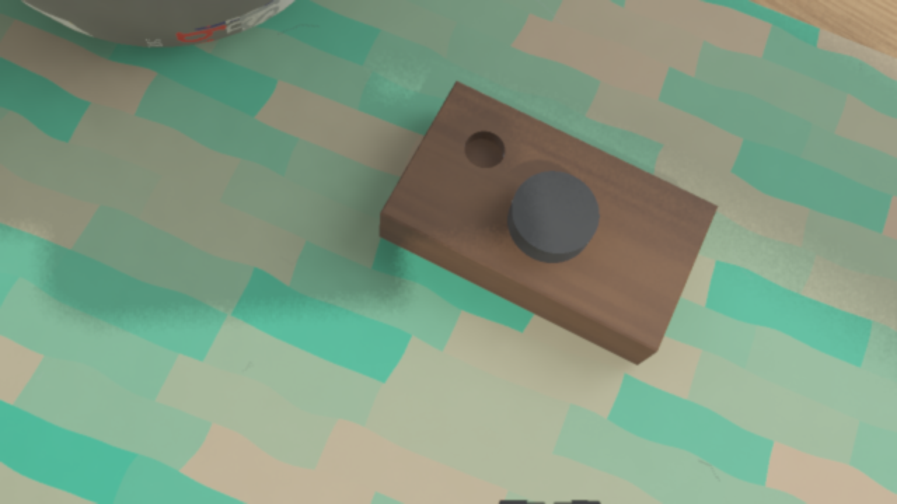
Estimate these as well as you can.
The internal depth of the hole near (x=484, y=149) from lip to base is 4 mm.
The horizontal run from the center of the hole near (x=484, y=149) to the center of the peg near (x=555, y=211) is 24 mm.
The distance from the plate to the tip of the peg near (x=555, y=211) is 7 mm.
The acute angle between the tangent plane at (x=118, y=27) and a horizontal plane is 75 degrees.
